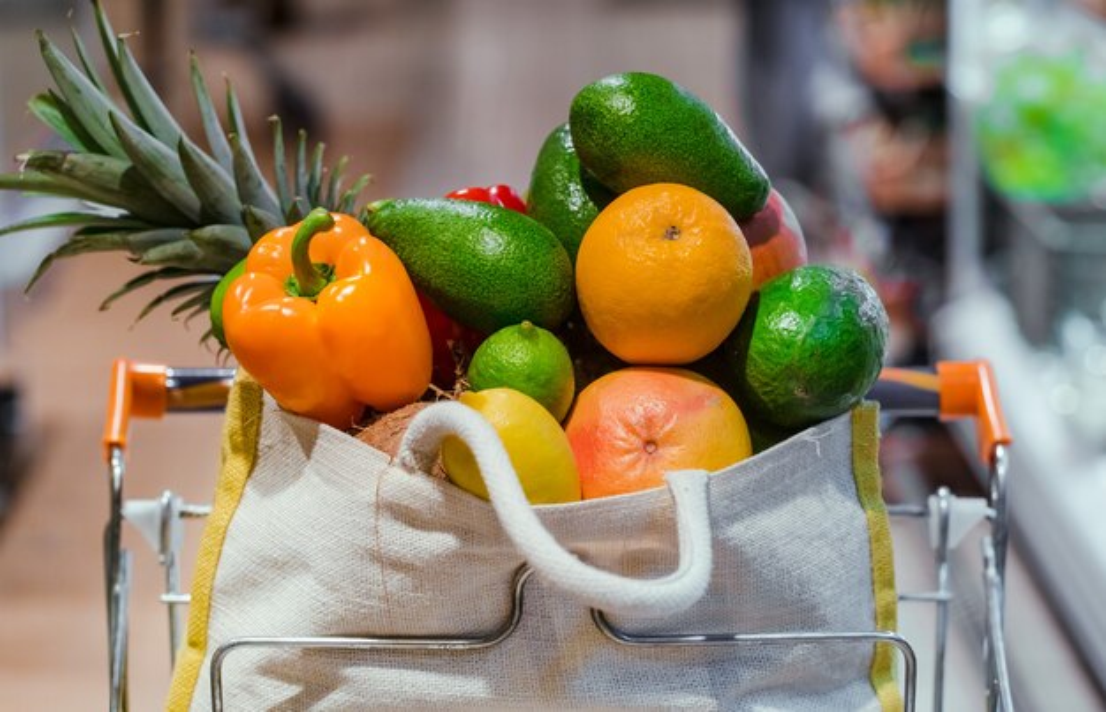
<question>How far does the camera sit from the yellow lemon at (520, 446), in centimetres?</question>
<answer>108.8 cm</answer>
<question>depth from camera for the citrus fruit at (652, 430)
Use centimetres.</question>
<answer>112.6 cm</answer>
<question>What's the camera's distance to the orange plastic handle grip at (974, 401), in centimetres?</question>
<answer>132.4 cm</answer>
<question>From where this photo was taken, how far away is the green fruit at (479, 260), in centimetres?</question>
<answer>118.0 cm</answer>
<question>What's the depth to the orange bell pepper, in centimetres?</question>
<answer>113.9 cm</answer>
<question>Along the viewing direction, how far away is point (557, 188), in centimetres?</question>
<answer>124.1 cm</answer>
